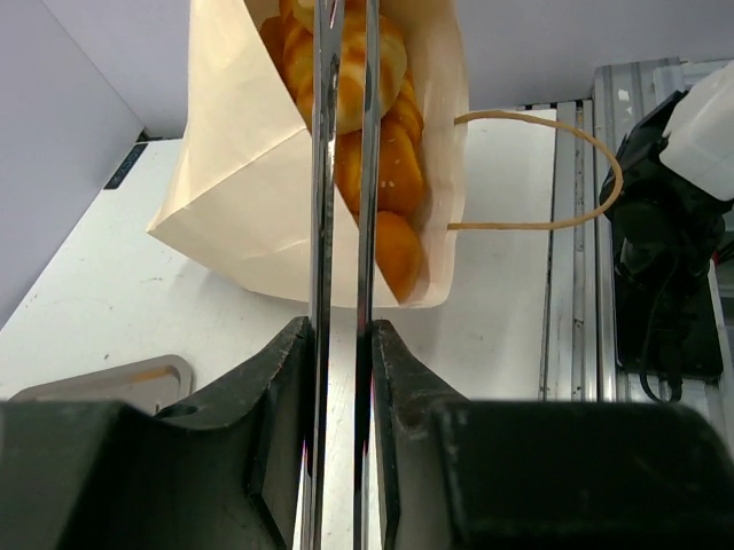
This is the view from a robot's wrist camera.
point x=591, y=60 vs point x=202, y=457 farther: point x=591, y=60
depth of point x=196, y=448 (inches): 1.9
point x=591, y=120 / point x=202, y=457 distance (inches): 23.5
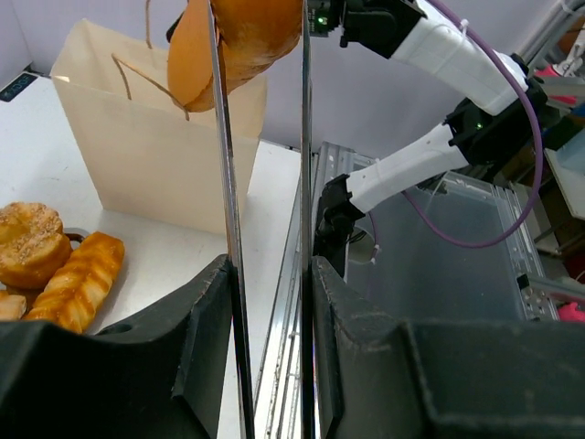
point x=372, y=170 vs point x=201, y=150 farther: point x=372, y=170
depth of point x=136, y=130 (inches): 19.5
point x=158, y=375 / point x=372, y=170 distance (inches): 23.3
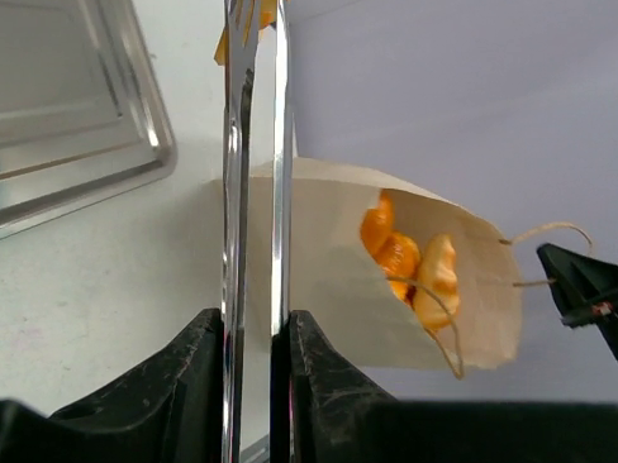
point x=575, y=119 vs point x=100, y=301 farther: point x=575, y=119
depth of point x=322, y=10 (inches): 37.5
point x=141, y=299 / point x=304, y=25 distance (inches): 27.3
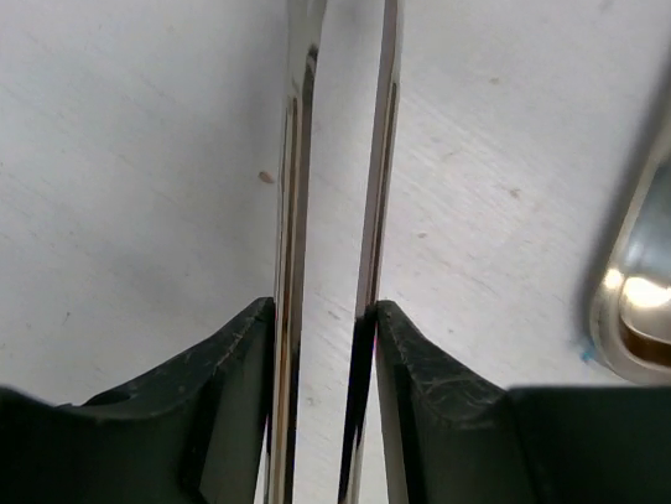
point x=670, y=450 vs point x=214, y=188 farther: point x=214, y=188
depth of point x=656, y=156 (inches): 8.0
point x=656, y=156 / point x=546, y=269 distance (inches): 2.6
